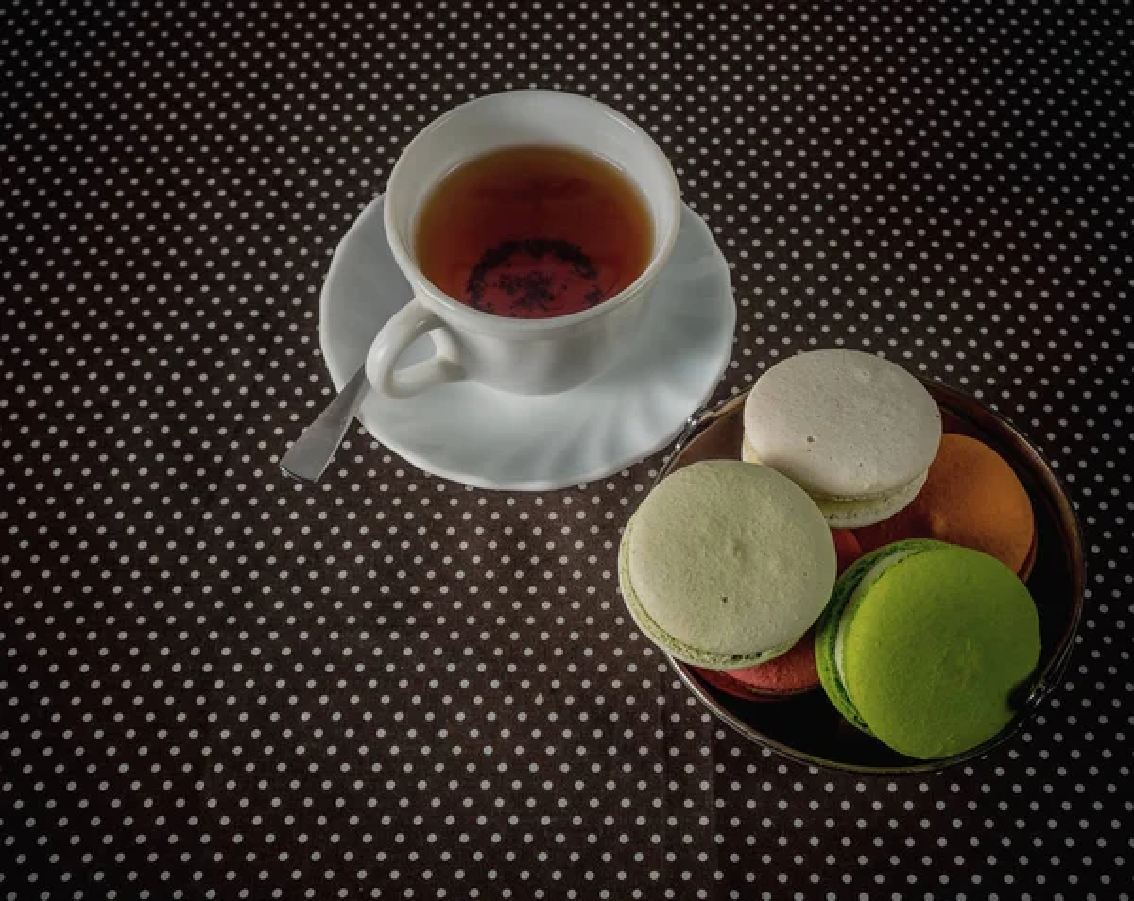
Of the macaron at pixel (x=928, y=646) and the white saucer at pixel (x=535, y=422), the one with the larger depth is the white saucer.
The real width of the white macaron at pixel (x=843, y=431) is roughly 6 centimeters.
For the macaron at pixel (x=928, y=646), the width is 6 centimeters.
